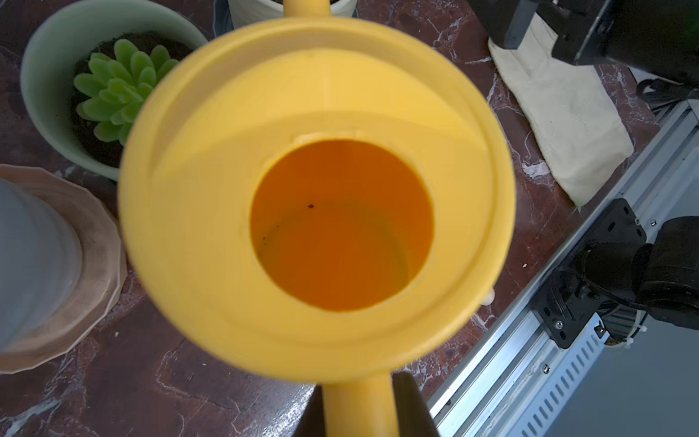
Which sits in front relative to the camera, the spot at pixel (66, 19) or the watering can at pixel (216, 181)?
The watering can at pixel (216, 181)
Of the spot at pixel (156, 63) and the spot at pixel (621, 378), which has the smaller depth?
The spot at pixel (156, 63)
I need to know which of the spot at pixel (239, 89) and the spot at pixel (138, 282) is farther from the camera.
The spot at pixel (138, 282)
Checking: how far is the spot at pixel (400, 149) from my camera right now in centimeters?
6.6 cm
Estimate the camera's range to the spot at pixel (423, 256). Give it in centimeters.
6.5 cm
Based on this photo, what's the distance between the spot at pixel (138, 282) and the watering can at pixel (216, 181) in centimeters?
25.5 cm
